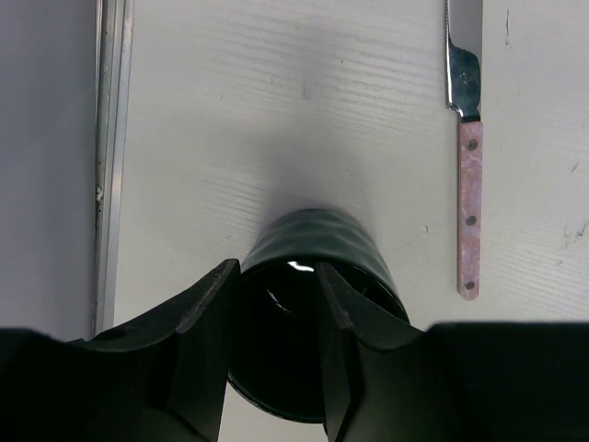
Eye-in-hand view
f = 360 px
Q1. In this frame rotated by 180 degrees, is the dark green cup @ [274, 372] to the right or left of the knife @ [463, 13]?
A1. right

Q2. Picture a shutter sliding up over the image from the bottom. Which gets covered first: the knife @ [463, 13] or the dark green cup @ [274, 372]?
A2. the dark green cup

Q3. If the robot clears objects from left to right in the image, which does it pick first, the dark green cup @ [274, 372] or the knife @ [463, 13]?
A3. the dark green cup

